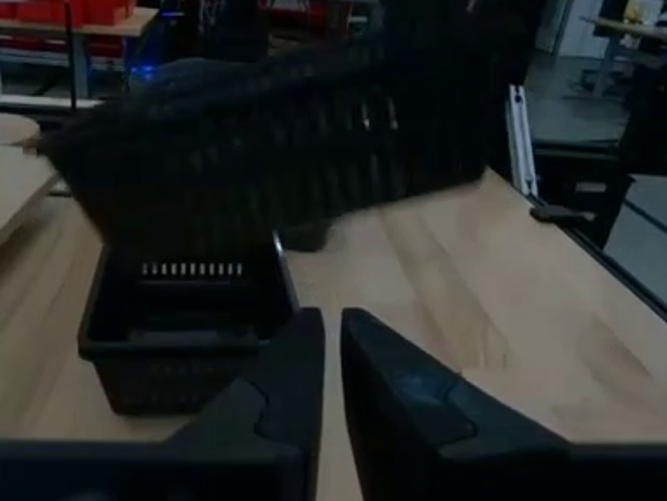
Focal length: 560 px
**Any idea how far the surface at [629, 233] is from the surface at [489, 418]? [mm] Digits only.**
3145

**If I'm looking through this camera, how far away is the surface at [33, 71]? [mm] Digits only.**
3472

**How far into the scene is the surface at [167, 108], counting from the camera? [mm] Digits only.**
157

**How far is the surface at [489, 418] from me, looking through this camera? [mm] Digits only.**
66

